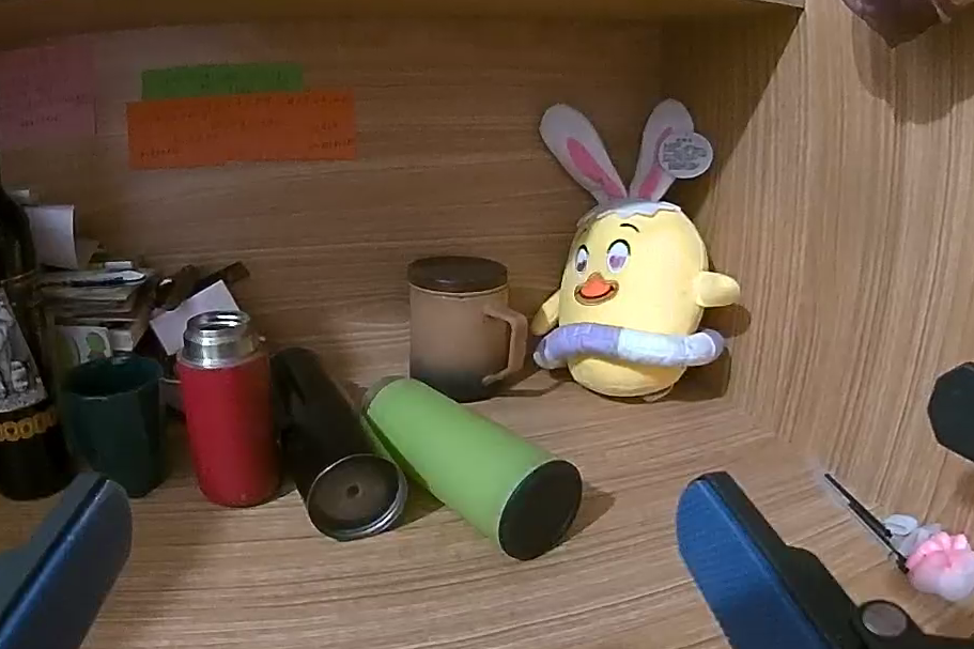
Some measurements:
<question>What's the minimum gripper opening that fits around the green cup near <521, 496>? Measure in cm.</question>
<answer>6.0 cm wide.</answer>
<question>Which of the green cup near <521, 496> and the brown mug is the camera farther from?</question>
<answer>The more distant is the brown mug.</answer>
